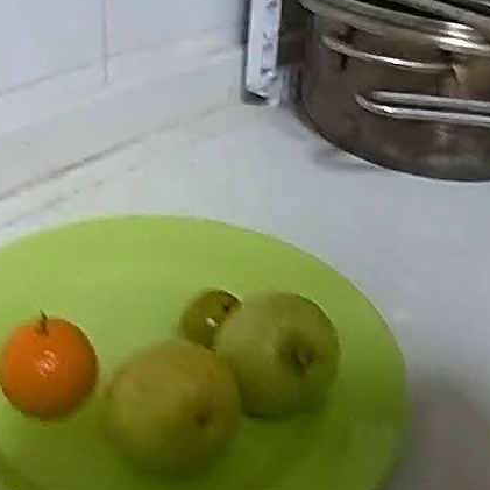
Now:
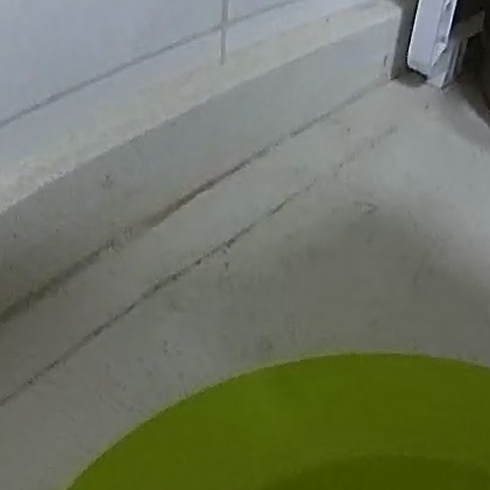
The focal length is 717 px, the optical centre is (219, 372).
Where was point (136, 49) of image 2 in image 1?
[46, 71]
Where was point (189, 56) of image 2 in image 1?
[81, 78]
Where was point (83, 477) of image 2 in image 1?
out of view
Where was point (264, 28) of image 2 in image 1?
[134, 63]
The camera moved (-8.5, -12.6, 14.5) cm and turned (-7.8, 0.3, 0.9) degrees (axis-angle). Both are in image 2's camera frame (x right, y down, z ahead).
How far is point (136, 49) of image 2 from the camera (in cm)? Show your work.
Match in image 1: (46, 71)
Lens distortion: too large to triangulate
Estimated depth: about 24.2 cm
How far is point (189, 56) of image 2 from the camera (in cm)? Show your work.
Match in image 1: (81, 78)
Lens distortion: too large to triangulate
Estimated depth: about 26.4 cm
